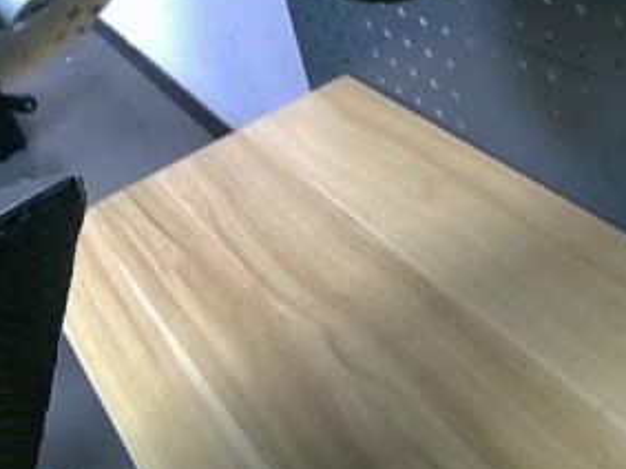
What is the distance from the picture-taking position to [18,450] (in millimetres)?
80

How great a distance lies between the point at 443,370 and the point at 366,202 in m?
0.16

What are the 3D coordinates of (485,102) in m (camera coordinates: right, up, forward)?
(0.116, 0.090, 0.586)

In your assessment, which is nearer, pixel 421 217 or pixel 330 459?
pixel 330 459

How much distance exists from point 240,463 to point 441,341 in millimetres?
126

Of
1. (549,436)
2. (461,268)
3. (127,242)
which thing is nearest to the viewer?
(549,436)

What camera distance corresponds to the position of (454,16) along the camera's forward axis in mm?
564

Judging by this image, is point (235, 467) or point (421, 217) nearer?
point (235, 467)

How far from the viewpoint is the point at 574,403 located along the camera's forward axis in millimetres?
438

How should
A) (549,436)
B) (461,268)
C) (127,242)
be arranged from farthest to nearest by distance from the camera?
(127,242), (461,268), (549,436)

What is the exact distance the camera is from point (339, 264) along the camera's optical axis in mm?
557

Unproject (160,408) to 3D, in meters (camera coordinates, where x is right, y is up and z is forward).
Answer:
(-0.086, -0.096, 0.500)

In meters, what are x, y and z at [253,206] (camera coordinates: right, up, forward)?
(-0.043, 0.021, 0.625)

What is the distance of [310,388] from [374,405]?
1.54 inches

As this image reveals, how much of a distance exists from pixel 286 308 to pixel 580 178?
7.75 inches

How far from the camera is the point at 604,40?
0.44m

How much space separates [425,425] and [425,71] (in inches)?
11.27

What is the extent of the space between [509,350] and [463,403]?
4.1 cm

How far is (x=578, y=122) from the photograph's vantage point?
1.671 feet

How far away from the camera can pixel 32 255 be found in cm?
8.3

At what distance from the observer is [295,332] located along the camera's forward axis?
519mm

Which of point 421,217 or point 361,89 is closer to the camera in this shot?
point 421,217

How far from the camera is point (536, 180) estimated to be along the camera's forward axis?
22.74 inches
